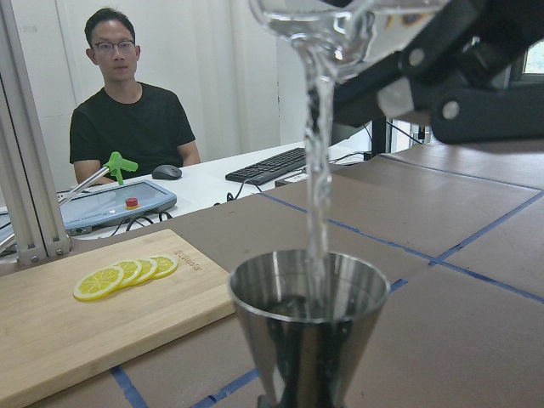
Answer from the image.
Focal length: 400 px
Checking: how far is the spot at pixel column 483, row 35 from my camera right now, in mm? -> 111
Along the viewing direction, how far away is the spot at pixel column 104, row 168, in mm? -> 1132
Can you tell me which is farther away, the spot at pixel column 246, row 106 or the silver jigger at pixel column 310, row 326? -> spot at pixel column 246, row 106
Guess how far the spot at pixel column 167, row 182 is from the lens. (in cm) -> 128.9
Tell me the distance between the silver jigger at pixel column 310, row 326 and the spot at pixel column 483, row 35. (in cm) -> 9.4
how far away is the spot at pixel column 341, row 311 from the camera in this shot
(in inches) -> 5.6
